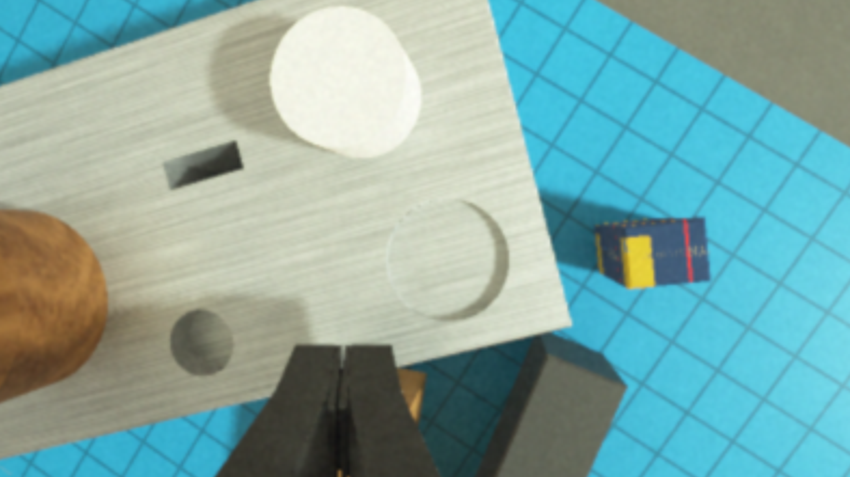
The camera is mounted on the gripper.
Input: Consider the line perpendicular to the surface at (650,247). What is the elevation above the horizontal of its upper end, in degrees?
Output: approx. 90°
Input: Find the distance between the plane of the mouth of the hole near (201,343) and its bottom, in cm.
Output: approx. 1.4 centimeters
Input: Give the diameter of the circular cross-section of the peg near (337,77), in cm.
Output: approx. 3.2 centimeters
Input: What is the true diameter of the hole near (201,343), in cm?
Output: approx. 2.0 centimeters
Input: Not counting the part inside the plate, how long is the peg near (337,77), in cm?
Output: approx. 3.0 centimeters
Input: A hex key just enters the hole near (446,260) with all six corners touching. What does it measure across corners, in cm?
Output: approx. 3.4 centimeters
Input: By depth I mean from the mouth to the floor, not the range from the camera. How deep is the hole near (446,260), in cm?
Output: approx. 0.4 centimeters
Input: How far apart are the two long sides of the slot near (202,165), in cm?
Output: approx. 0.9 centimeters
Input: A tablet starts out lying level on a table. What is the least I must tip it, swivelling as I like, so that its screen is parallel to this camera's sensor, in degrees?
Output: approx. 6°
